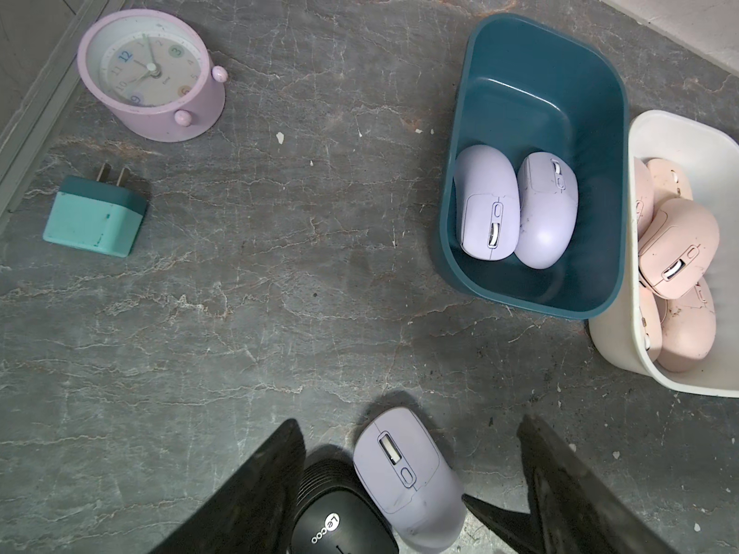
If the black mouse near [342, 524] were packed so it is in the same image column as the teal block near [95, 218], would that mean pushing it right?
no
A tool is carried from the black mouse straight over to the teal block near [95, 218]. Does it head left or right in the picture?
left
If this photo were turned upside down, which would then appear higher in it: the teal block near [95, 218] or the lavender alarm clock?
the teal block
Using top-left origin pixel coordinates, which of the black mouse or the lavender alarm clock has the maximum vertical coordinate?
the black mouse
Would the part of the white box near [735, 370] survive a crop that discards the left half of the image?
yes
With image rows numbered from the top starting at zero, is the row number of the teal block near [95, 218] larger than that of the black mouse?
no
